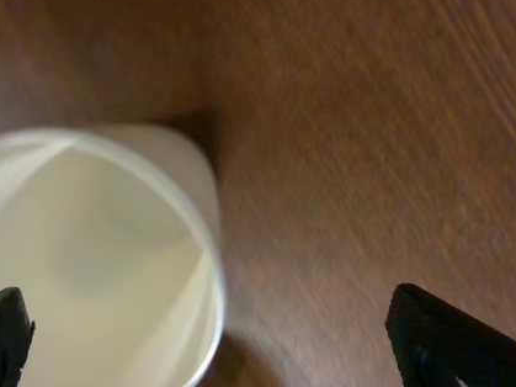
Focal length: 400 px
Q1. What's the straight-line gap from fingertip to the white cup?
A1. My estimate: 10.5 cm.

